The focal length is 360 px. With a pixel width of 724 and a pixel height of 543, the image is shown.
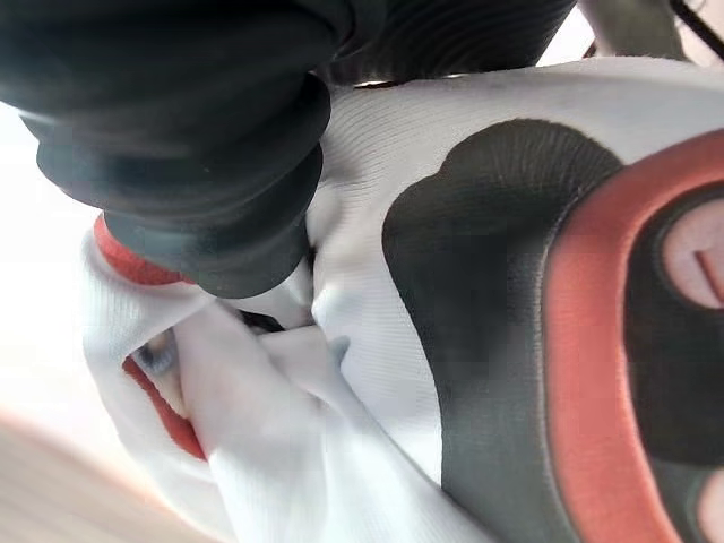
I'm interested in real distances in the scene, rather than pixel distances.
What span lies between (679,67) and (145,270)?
4.27 inches

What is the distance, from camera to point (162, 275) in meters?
0.069

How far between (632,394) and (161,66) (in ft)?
0.255

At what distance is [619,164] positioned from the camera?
0.061 meters

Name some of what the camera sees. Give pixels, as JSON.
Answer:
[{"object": "white garment", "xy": [475, 341]}]

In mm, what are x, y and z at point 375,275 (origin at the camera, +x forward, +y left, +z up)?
(72, -6, 2)

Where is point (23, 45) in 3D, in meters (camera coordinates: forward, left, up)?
(0.035, 0.032, 0.024)

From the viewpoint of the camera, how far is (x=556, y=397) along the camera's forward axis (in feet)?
0.195

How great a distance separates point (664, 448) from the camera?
0.053 metres

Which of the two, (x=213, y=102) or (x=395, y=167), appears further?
(x=395, y=167)

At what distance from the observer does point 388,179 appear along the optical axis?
7.0 cm

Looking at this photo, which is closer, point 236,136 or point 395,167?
point 236,136

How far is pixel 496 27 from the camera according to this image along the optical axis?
0.248 ft

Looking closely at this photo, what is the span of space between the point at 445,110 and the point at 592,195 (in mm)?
30

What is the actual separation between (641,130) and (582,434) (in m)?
0.053

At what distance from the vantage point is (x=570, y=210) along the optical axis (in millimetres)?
60

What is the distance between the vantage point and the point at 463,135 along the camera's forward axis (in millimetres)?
68
